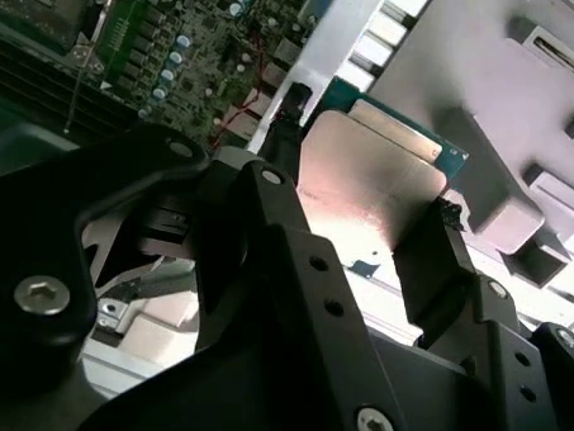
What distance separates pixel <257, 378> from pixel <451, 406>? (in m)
roughly 0.032 m
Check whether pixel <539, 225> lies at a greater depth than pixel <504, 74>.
no
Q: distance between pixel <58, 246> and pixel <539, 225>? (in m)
roughly 0.241 m
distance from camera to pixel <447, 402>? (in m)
roughly 0.079 m
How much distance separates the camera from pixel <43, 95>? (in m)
roughly 0.364 m
